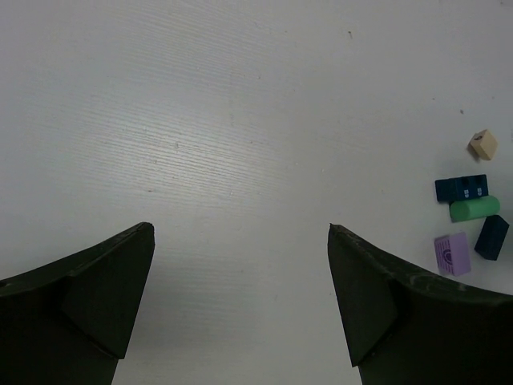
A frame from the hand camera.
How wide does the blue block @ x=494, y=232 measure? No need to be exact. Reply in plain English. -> 3cm or so.
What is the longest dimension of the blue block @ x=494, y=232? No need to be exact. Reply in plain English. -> I'd say 6cm.
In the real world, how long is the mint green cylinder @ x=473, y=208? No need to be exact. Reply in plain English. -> close to 7cm
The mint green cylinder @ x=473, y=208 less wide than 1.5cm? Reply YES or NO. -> NO
